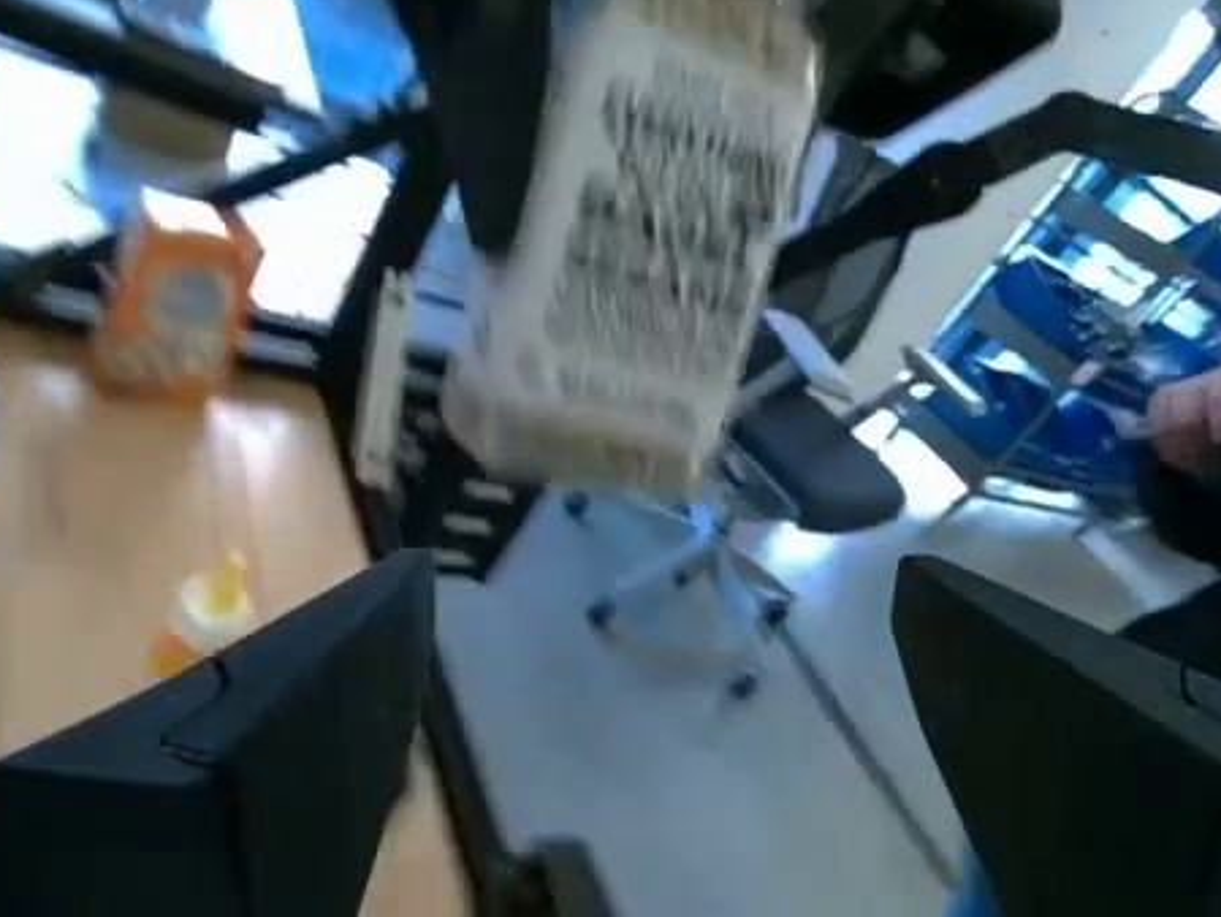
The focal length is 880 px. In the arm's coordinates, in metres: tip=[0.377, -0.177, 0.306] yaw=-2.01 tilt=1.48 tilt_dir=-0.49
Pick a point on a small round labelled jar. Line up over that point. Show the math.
Small round labelled jar: at (641, 212)
Where the gripper would land: below the picture
Gap right in the picture ≈ -0.017 m
Gap up in the picture ≈ 0.054 m
Picture right, in the arm's axes = (cos(yaw), sin(yaw)) = (cos(-2.01), sin(-2.01)) = (-0.425, -0.905)
Picture up, in the arm's axes = (-sin(yaw), cos(yaw)) = (0.905, -0.425)
Move = gap right × picture right + gap up × picture up = -0.017 × (-0.425, -0.905) + 0.054 × (0.905, -0.425) = (0.056, -0.008) m
Goal = tip + move = (0.377, -0.177) + (0.056, -0.008) = (0.433, -0.185) m
Distance to move = √(0.056² + (-0.008)²) = 0.057 m
Lined up before the move (within 0.02 m)? 0.057 ≥ 0.02, so no
